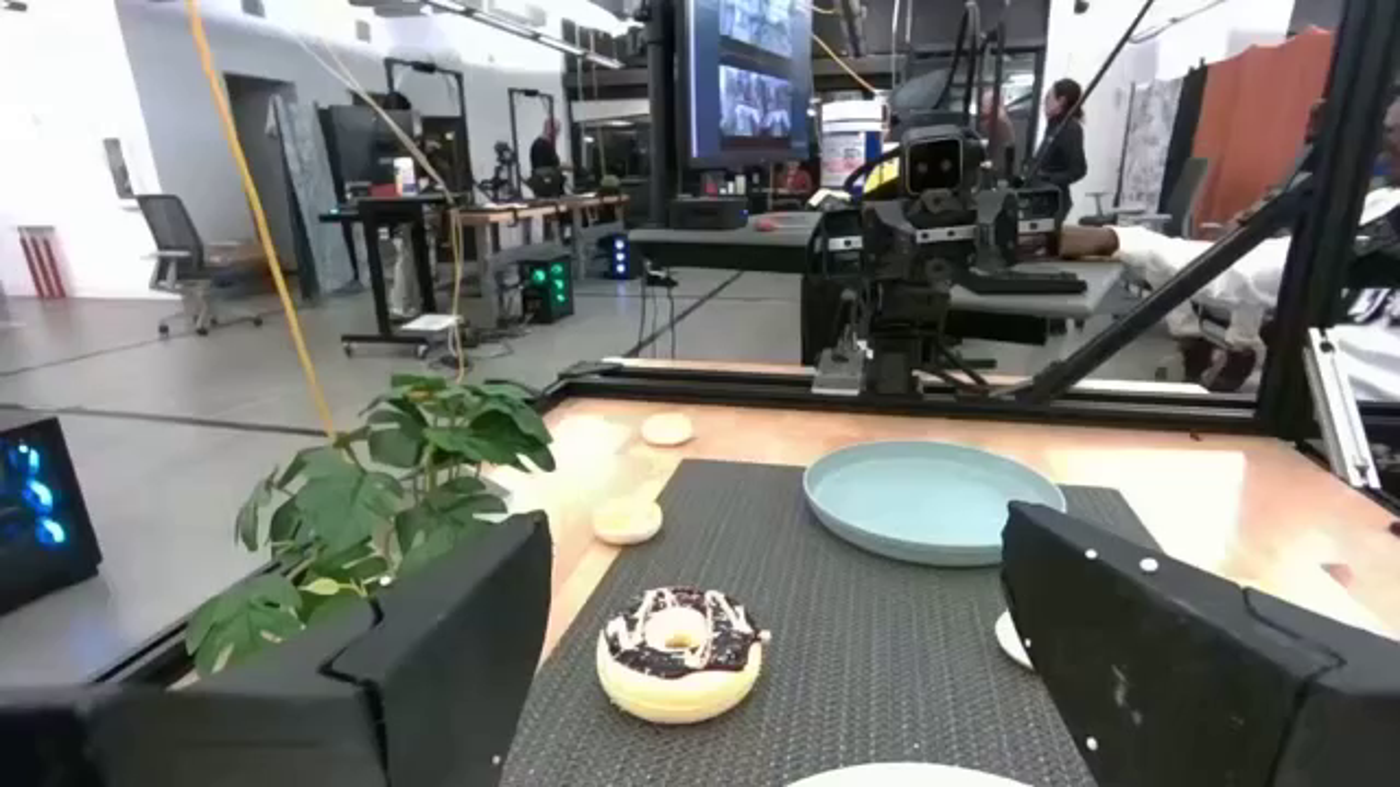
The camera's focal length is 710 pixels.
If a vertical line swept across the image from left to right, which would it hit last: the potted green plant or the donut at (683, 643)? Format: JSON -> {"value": "the donut"}
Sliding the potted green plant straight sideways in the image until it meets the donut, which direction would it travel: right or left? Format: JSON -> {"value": "right"}
